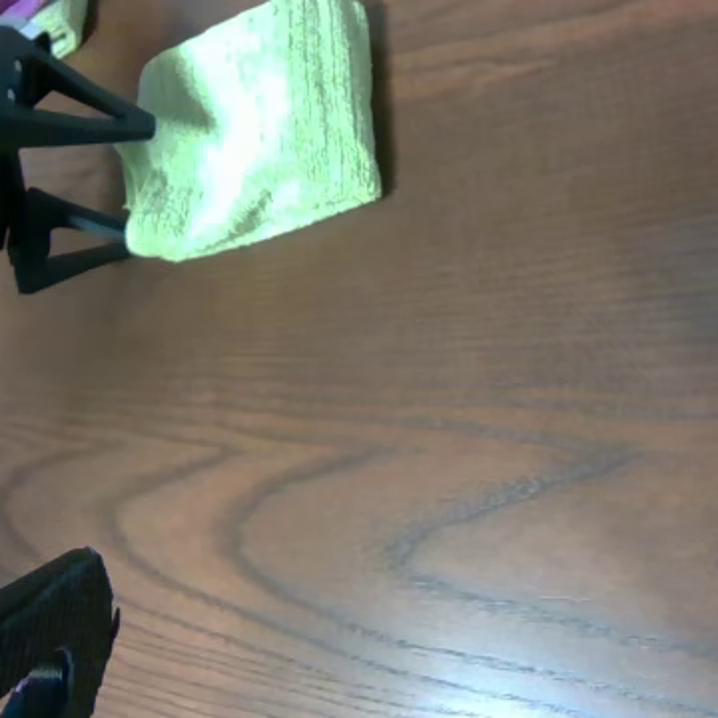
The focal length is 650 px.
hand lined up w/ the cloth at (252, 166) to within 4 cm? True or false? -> false
